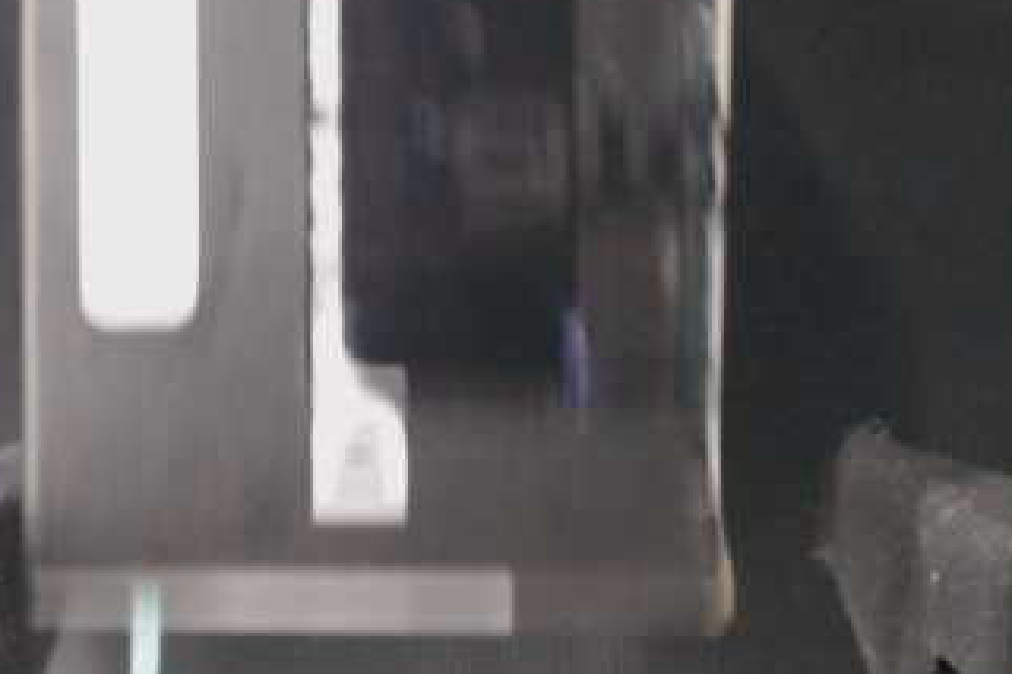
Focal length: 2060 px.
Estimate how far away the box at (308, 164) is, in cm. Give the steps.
Physical size: about 4.6 cm
Opposite edges: (26, 164), (722, 164)
Size in pixels = 722 - 26 = 696 px
Depth = focal length * physical size / size in pixels = 2060 * 4.6 / 696 = 13.6 cm
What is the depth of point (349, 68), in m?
0.135
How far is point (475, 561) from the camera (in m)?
0.135
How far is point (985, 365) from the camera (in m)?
0.190
